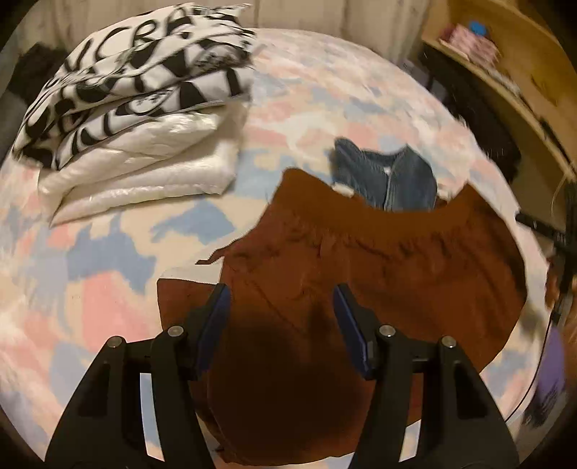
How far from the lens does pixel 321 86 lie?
479 mm

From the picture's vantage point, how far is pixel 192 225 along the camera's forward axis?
0.761 feet

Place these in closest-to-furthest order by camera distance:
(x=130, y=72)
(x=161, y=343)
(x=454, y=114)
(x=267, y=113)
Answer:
1. (x=161, y=343)
2. (x=130, y=72)
3. (x=267, y=113)
4. (x=454, y=114)

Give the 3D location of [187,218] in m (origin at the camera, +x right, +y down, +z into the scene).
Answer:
(-0.109, -0.012, 0.235)

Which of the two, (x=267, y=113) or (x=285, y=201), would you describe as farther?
(x=267, y=113)

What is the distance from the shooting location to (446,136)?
0.506 meters

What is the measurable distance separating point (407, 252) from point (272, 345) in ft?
0.556

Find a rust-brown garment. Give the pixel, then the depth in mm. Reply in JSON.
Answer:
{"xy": [361, 260], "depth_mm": 202}

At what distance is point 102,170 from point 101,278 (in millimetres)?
118

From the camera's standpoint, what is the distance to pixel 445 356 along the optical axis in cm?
5.3

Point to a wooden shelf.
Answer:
(505, 72)

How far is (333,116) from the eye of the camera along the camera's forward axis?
399mm

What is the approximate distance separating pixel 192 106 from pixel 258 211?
13.6cm

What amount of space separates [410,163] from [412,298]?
26.1 cm

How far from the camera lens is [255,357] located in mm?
137

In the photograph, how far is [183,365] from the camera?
5.8cm

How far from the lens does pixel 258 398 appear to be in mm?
119

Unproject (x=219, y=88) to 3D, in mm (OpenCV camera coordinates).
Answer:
(-63, -137, 179)

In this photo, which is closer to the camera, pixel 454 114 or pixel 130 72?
pixel 130 72

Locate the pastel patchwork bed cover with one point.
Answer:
[90,274]
